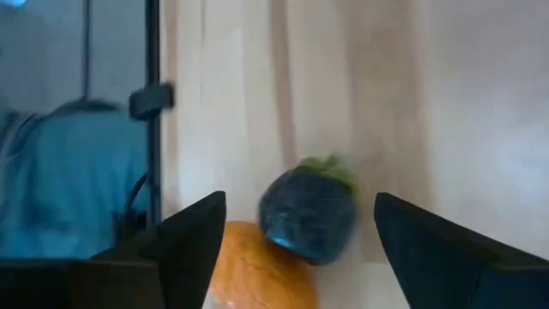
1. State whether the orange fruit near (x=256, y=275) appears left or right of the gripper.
left
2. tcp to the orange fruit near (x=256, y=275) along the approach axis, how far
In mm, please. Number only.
32
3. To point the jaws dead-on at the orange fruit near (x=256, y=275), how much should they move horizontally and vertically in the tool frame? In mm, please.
left by 21, down by 66
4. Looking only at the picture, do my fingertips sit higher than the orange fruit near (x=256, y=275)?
Yes
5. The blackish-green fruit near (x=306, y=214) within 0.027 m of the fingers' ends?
No
